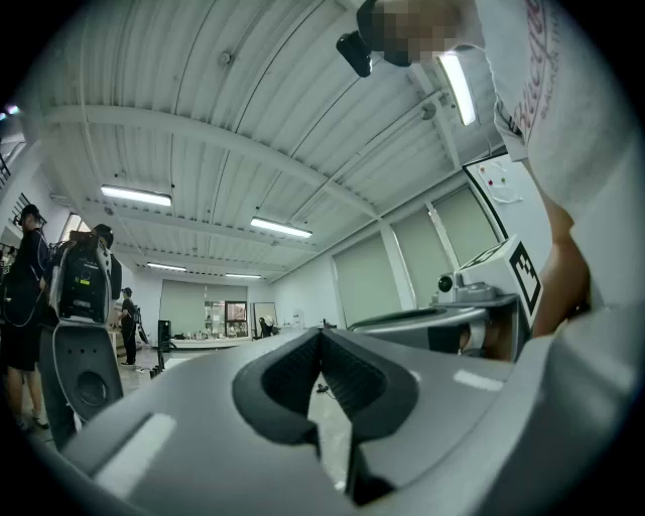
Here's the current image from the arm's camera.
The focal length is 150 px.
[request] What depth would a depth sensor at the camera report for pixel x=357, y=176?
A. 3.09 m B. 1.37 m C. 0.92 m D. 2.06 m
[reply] D
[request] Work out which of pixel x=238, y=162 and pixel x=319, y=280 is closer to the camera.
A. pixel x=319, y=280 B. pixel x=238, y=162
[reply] B
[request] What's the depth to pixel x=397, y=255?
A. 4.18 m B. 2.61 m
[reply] B
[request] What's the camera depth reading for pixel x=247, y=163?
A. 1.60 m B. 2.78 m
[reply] A
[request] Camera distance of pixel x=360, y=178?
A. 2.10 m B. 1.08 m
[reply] A
